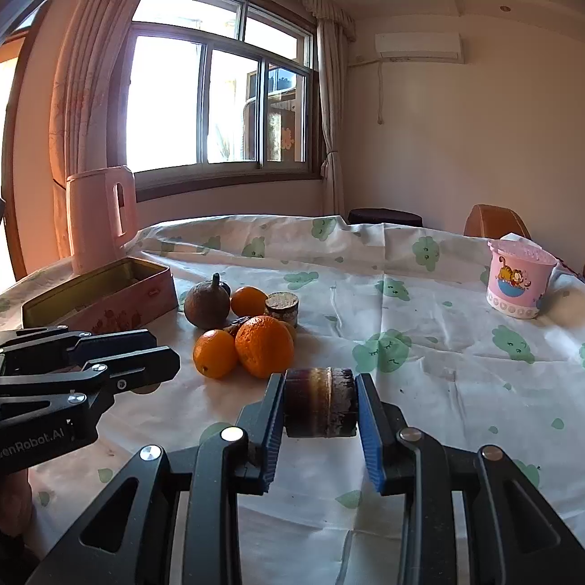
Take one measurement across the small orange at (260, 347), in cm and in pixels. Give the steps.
True size ≈ 4.1 cm
Edges: (238, 356), (290, 336)
Size in the image = √((290 - 238)² + (356 - 336)²) = 56 px
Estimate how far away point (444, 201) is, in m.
2.08
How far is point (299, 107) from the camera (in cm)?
190.8
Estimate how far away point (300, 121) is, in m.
1.97
